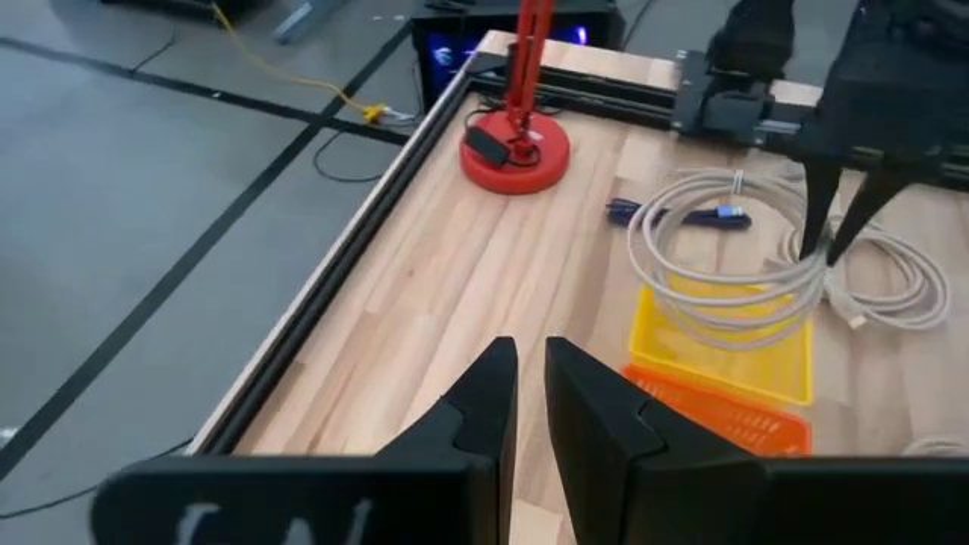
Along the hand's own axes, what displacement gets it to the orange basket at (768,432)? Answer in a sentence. That's 0.225 m right, 0.207 m down and 0.245 m forward.
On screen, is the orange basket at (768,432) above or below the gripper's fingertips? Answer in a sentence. In the frame, the orange basket at (768,432) is below the gripper's fingertips.
